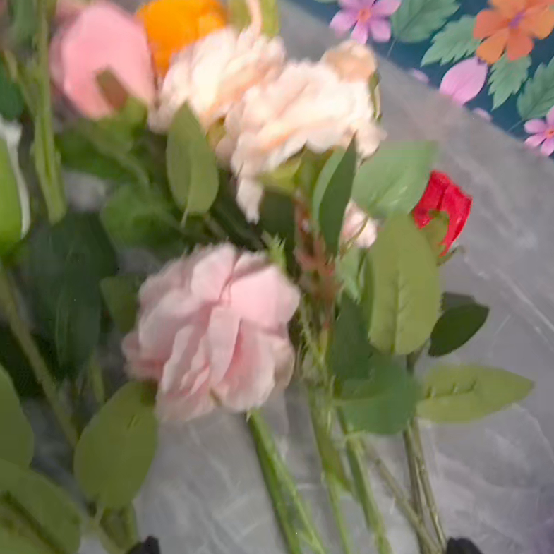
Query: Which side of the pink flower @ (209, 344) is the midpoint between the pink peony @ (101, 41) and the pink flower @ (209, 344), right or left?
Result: Left.
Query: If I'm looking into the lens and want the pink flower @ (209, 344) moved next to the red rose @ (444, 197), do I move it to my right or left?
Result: Left.
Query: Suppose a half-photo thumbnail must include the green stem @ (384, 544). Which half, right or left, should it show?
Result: Right.
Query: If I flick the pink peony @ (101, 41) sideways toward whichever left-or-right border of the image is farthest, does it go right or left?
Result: Right.
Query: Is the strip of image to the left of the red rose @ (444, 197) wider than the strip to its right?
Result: Yes.
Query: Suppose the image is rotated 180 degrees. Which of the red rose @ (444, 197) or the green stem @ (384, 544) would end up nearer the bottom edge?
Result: The red rose.
